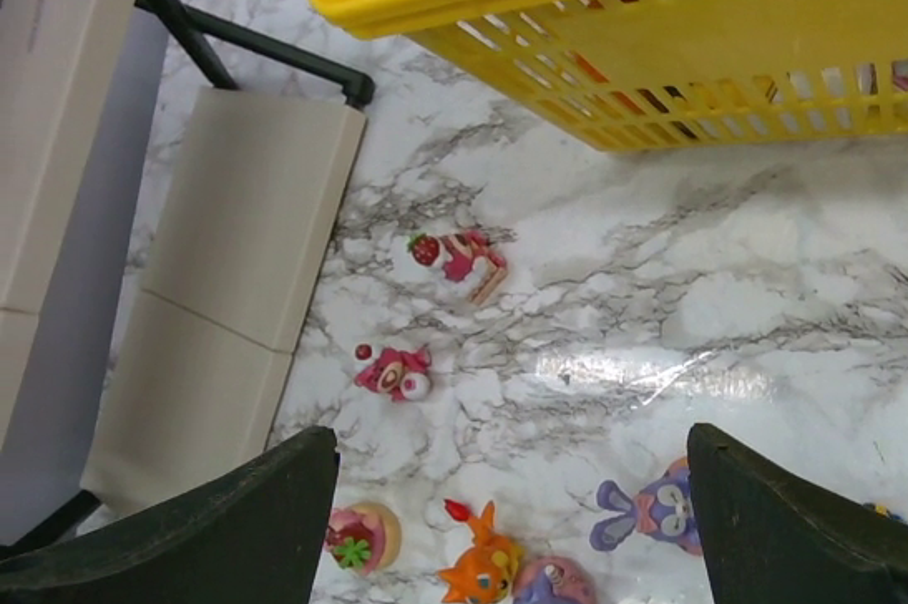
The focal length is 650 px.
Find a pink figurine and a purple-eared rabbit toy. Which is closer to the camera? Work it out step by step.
Pink figurine: pixel (395, 372), depth ≈ 49.3 cm
Purple-eared rabbit toy: pixel (658, 511), depth ≈ 37.1 cm
Depths: 37.1 < 49.3
Answer: purple-eared rabbit toy
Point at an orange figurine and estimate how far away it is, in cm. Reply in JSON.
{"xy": [482, 578], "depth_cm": 41.5}
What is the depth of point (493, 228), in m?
0.515
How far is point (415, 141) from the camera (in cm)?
56.8
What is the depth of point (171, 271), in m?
0.680
